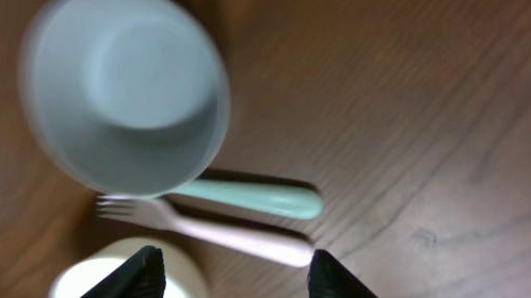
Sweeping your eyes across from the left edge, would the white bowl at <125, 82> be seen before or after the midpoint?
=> before
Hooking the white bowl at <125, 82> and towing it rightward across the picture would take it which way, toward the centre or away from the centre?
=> toward the centre
